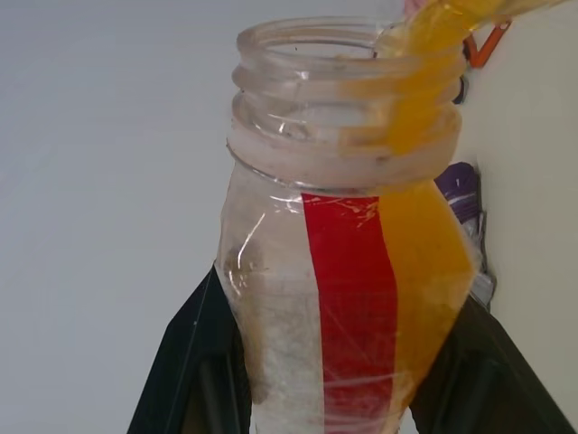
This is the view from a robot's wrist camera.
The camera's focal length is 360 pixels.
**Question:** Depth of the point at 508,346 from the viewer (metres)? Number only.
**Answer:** 0.06

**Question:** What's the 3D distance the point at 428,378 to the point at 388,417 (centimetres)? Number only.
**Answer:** 1

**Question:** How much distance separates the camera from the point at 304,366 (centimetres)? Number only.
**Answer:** 7

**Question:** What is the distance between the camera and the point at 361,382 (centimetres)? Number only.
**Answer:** 6

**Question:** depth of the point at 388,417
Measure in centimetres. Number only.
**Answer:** 7

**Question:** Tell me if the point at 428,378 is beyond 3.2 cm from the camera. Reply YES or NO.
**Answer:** YES

